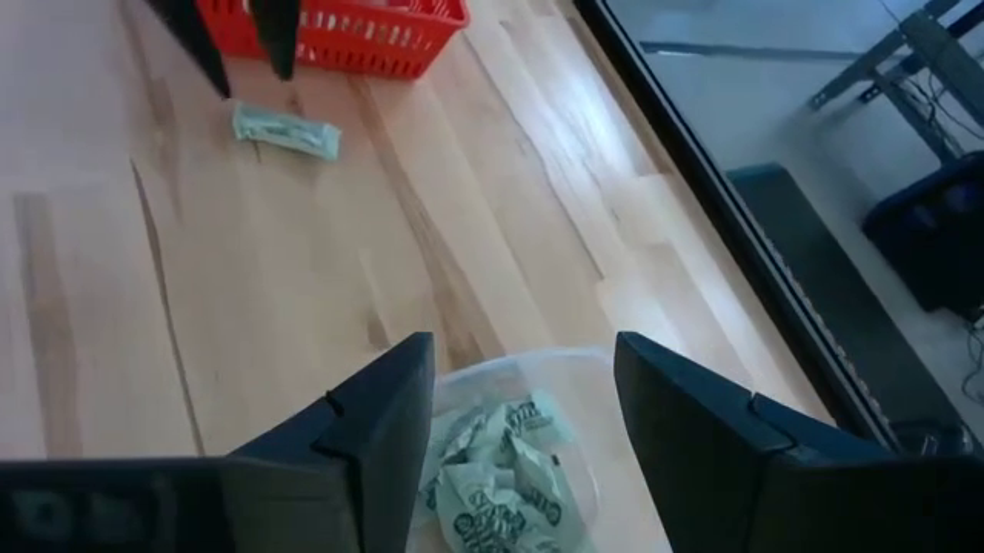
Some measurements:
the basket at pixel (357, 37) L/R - Left
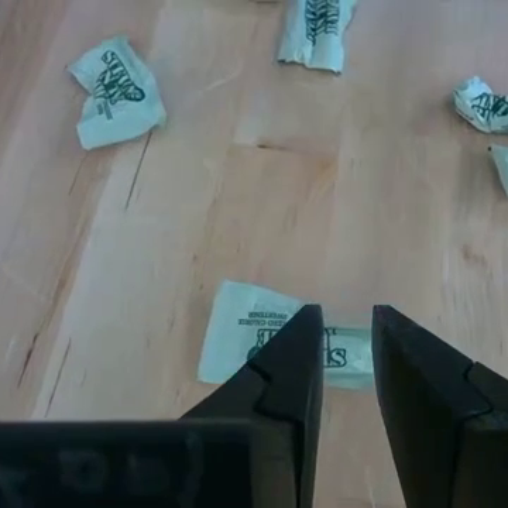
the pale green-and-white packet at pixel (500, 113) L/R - Right
